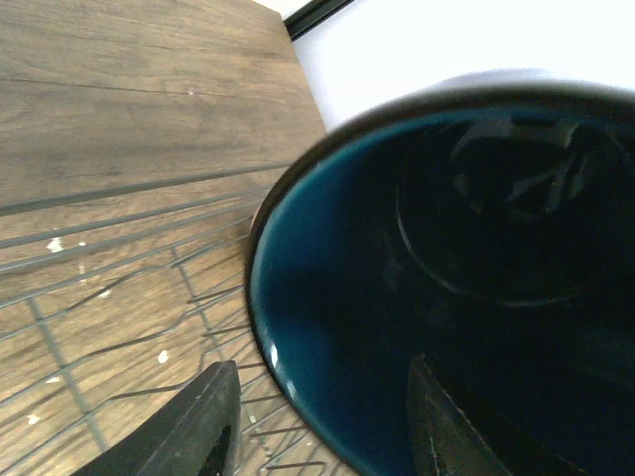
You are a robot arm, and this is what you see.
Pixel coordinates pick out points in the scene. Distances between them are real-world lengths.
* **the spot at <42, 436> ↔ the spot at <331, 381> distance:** 0.218 m
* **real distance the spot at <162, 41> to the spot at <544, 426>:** 0.455 m
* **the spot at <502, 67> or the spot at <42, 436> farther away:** the spot at <502, 67>
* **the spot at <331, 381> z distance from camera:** 0.098 m
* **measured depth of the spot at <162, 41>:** 0.401 m
